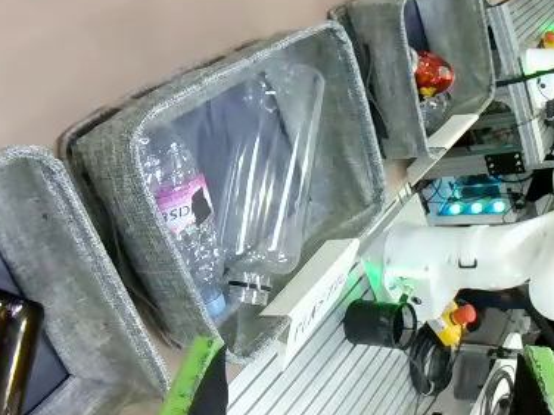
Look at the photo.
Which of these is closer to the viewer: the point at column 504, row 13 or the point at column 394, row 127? the point at column 394, row 127
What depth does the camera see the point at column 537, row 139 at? ~1.72 m
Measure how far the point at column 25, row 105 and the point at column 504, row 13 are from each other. ~1.66 m
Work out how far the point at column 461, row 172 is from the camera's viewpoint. ~2.05 m
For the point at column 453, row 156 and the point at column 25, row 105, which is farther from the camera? the point at column 453, row 156
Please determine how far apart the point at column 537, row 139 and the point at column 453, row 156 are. ~0.39 m
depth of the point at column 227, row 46 ~0.54 m
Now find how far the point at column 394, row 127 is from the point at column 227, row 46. ~0.26 m
